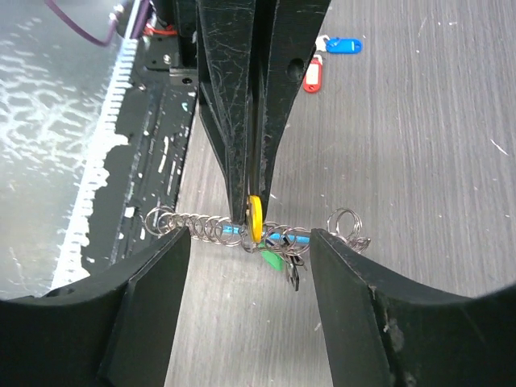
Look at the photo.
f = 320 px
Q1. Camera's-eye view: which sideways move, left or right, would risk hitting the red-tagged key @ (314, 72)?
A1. right

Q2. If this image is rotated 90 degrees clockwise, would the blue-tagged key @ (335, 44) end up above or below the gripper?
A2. below

